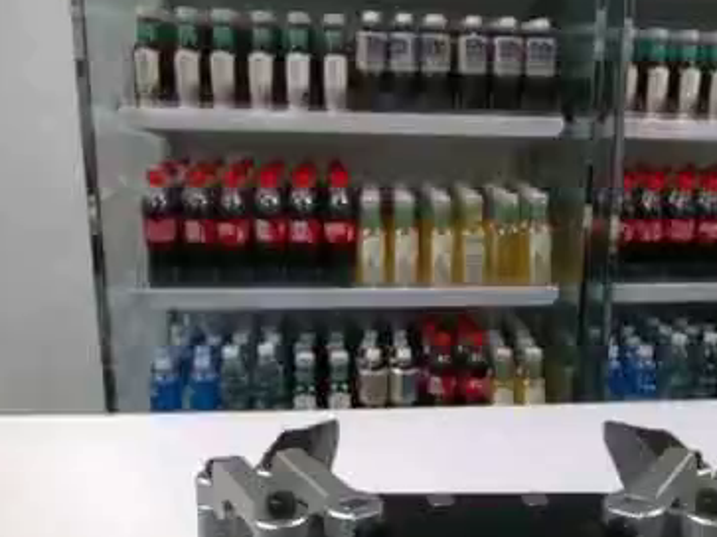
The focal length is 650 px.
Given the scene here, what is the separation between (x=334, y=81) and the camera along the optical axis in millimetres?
1355

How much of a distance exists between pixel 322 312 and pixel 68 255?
33.28 inches

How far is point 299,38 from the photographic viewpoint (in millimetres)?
1359

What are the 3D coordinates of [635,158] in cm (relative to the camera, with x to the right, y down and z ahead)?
(71.5, -28.4, 161.6)

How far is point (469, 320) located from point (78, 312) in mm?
1187

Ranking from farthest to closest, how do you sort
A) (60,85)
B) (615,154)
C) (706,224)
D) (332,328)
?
(60,85), (332,328), (706,224), (615,154)

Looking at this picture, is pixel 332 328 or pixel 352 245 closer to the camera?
pixel 352 245

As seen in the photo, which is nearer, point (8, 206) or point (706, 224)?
point (706, 224)

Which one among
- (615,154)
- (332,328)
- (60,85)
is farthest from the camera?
(60,85)

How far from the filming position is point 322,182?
142.5cm

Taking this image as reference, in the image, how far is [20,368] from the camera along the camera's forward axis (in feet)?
6.748

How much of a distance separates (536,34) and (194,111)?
0.730 metres

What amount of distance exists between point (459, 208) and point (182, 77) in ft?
2.045

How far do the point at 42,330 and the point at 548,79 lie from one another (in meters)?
1.600

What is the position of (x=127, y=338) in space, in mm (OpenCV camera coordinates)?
(-465, 144, 1392)

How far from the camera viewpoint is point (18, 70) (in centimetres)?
191.2

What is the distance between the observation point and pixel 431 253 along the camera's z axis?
1.395 metres

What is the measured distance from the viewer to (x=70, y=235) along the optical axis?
1984 mm

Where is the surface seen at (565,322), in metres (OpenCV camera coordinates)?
(0.453, 0.119, 1.380)

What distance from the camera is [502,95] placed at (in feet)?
4.553

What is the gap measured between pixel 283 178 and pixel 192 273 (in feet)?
0.917

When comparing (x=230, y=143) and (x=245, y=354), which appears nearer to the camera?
(x=245, y=354)

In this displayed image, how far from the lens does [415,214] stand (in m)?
1.421
